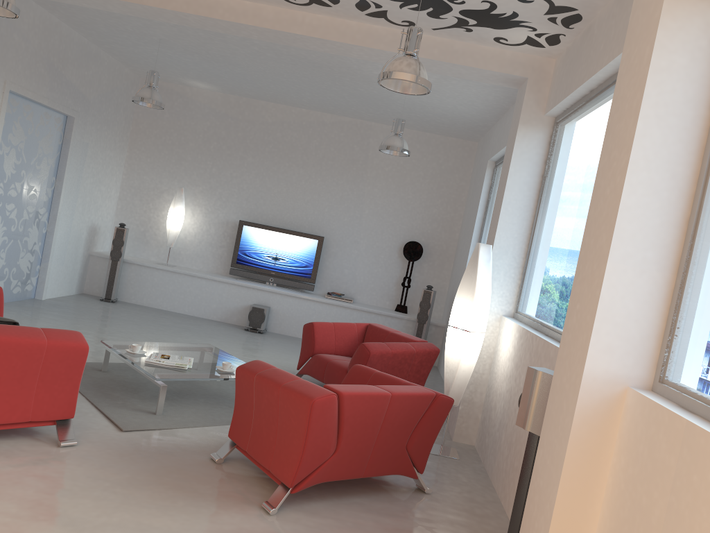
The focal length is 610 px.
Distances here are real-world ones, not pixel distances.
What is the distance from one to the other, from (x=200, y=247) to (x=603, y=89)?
7.14 m

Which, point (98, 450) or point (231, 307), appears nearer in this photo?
point (98, 450)

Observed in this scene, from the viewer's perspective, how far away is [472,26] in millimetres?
5038

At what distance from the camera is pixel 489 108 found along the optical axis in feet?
24.6

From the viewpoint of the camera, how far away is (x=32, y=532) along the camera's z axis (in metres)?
2.80

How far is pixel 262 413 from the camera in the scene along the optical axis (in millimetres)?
3806

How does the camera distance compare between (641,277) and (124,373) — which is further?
(124,373)

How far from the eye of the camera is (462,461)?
16.5 ft

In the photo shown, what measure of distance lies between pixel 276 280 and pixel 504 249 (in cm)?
492

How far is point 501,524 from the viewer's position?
3.93 metres

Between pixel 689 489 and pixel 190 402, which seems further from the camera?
pixel 190 402

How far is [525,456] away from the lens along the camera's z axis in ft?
10.8

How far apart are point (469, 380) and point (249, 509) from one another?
265 centimetres

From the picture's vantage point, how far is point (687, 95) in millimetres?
2642

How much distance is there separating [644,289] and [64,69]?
7464 mm

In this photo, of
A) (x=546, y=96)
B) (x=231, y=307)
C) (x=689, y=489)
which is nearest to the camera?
(x=689, y=489)

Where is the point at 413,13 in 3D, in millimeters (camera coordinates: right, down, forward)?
(477, -2059, 5010)

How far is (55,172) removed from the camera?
8.14 metres

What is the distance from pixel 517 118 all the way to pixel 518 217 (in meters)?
0.91

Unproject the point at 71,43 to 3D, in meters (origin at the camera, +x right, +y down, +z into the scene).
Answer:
(-3.57, -2.80, 7.73)

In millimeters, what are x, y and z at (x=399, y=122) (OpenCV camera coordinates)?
(524, -1687, 7209)

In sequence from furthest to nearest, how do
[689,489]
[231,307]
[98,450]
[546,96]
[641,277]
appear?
[231,307]
[546,96]
[98,450]
[641,277]
[689,489]

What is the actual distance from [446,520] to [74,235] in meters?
7.05
